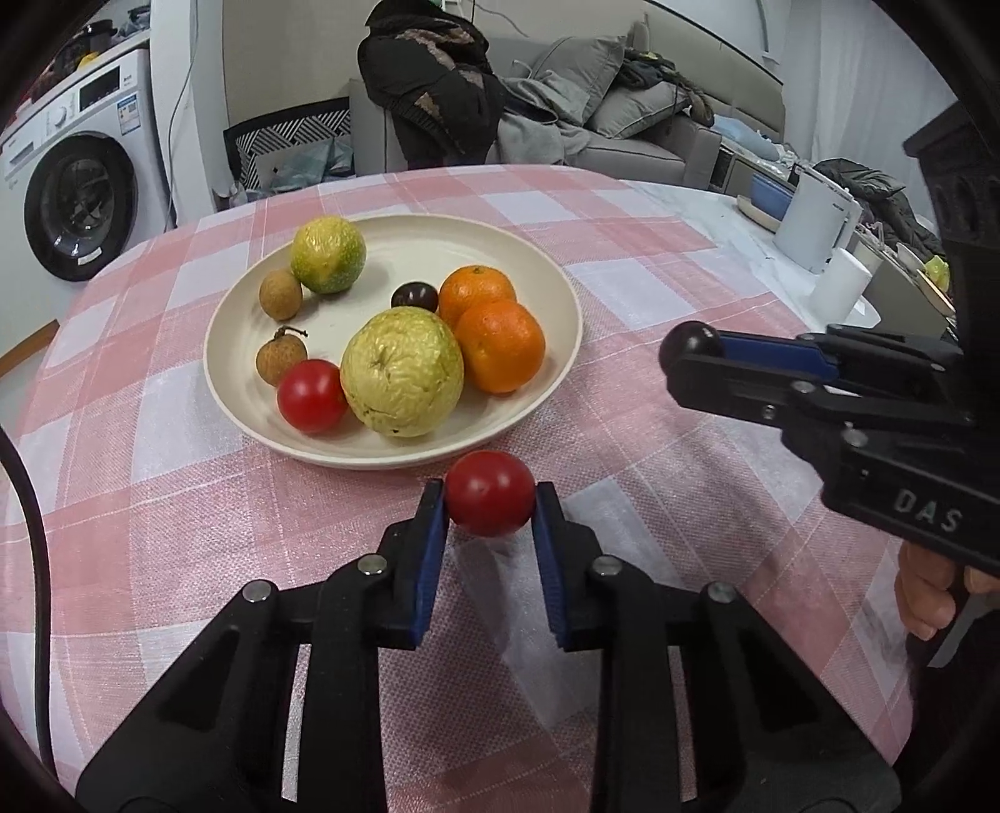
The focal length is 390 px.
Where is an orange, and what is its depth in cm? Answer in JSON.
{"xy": [501, 339], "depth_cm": 15.9}
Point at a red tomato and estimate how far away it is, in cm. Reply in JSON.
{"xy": [487, 486], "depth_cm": 11.1}
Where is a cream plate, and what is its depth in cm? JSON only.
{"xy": [407, 246], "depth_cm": 25.9}
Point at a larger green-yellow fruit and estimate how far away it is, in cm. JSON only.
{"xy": [328, 246], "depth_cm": 19.3}
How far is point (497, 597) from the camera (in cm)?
12.5
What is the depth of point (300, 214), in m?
0.31
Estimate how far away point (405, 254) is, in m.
0.26
